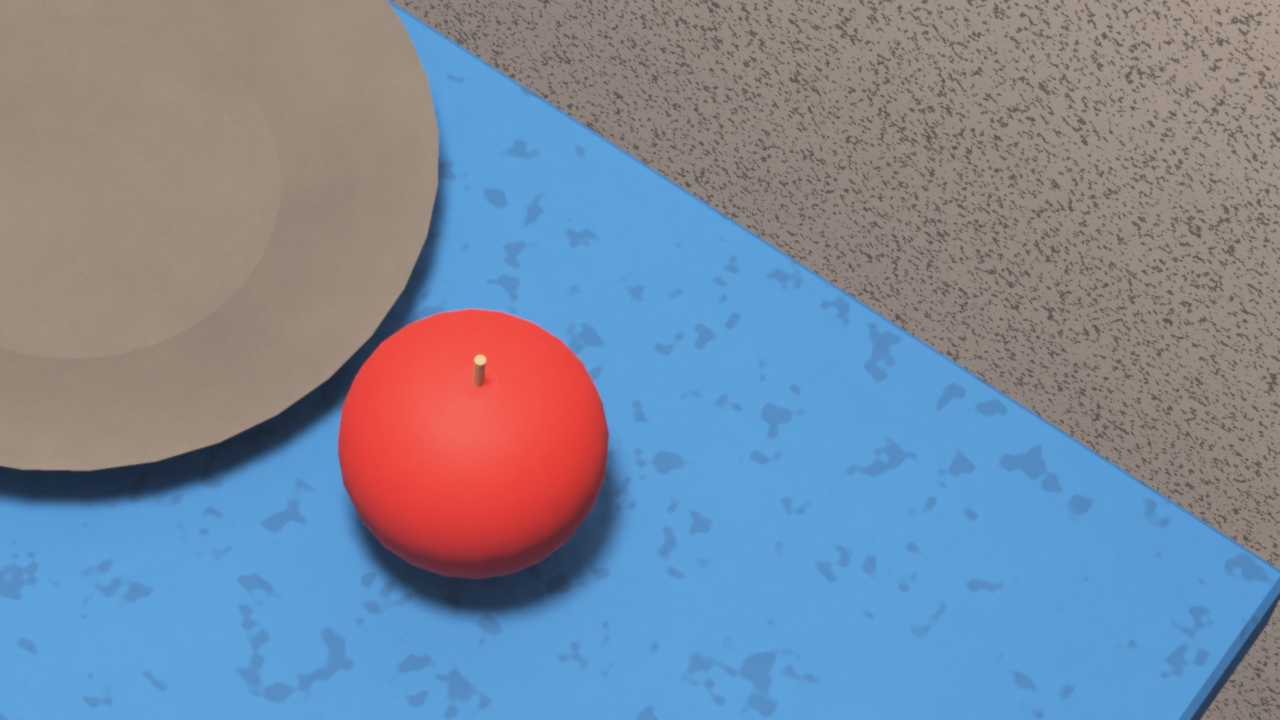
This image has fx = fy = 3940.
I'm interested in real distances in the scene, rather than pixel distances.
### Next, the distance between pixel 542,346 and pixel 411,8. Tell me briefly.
Estimated: 483mm.

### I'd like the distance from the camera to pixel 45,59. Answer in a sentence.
Its depth is about 954mm.

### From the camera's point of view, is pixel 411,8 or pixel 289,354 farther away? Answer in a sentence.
My answer is pixel 411,8.

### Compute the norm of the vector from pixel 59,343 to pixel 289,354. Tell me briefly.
roughly 55mm

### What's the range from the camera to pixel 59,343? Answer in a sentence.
The depth is 915mm.

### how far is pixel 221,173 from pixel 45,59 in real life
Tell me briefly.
approx 54mm

